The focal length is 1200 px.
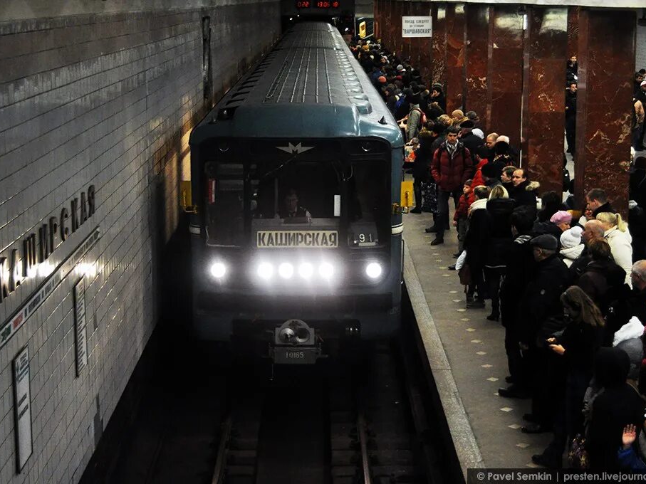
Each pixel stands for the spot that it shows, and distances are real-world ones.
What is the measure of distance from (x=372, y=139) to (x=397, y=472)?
2591 millimetres

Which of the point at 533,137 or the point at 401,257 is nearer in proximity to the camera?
the point at 401,257

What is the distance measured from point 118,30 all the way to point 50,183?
7.58ft

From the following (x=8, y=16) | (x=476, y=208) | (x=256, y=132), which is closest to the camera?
(x=8, y=16)

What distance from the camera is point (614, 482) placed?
21.1ft

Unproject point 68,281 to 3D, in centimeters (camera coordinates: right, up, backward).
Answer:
(-141, -22, -664)

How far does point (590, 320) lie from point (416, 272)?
280 inches

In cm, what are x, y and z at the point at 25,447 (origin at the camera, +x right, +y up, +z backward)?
(-142, -98, -571)

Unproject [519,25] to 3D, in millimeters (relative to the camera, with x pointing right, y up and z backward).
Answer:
(3447, 3790, -21001)

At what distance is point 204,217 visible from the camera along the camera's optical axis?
9.60 meters

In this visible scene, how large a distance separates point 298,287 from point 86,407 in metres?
2.62

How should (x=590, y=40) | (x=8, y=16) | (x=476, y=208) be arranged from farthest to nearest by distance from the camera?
(x=590, y=40), (x=476, y=208), (x=8, y=16)

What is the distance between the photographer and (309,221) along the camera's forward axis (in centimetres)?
947

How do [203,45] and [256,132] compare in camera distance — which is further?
[203,45]

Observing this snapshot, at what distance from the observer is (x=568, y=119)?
23361mm

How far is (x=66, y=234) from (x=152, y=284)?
350 cm

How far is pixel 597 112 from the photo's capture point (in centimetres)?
1508

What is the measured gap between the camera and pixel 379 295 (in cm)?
963

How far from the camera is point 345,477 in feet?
28.3

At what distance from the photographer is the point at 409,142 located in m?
19.5

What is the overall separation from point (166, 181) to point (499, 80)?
38.1 ft

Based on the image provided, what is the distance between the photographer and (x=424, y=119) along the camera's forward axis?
2120cm
